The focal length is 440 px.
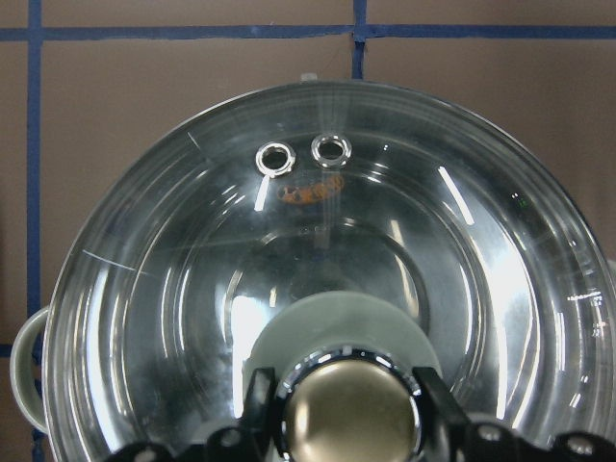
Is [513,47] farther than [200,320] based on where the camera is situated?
Yes

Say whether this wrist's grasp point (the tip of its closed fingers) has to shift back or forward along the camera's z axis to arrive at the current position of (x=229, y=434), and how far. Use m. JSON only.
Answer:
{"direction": "back", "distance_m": 0.049}

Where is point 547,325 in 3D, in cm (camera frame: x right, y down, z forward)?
(11.0, 4.6, 20.9)

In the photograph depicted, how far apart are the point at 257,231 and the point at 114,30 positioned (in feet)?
0.654

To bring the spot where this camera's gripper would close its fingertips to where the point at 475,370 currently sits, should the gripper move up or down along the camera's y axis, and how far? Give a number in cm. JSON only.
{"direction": "down", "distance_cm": 2.2}

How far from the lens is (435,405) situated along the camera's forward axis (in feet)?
0.424

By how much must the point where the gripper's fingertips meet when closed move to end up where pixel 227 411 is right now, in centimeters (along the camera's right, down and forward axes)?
(-6.2, 4.9, 10.4)

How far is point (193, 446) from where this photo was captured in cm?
11.1

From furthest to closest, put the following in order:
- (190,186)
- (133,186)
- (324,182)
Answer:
1. (324,182)
2. (190,186)
3. (133,186)

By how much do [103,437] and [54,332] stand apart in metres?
0.051

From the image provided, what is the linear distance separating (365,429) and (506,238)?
0.131 m

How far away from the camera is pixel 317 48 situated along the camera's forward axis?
1.084 ft

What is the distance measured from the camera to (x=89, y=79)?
1.084 feet

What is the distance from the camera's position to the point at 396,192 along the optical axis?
25.8 cm

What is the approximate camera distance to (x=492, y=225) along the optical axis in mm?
225

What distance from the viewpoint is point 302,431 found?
133 mm

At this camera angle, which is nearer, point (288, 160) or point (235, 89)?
point (288, 160)

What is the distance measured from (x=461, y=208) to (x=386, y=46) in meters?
0.157

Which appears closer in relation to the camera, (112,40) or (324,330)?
(324,330)

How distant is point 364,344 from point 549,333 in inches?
4.47

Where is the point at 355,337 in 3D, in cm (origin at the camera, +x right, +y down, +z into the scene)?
(1.5, 3.8, 15.5)

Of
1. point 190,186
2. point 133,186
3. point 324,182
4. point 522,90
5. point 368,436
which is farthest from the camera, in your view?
point 522,90

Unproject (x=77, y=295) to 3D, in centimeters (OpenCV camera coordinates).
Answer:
(-10.2, 2.9, 19.2)

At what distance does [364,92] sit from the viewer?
0.673ft

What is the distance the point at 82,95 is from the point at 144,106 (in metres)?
0.048

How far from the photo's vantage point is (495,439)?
0.351 feet

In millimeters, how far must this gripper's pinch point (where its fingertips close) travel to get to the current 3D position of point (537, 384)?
111
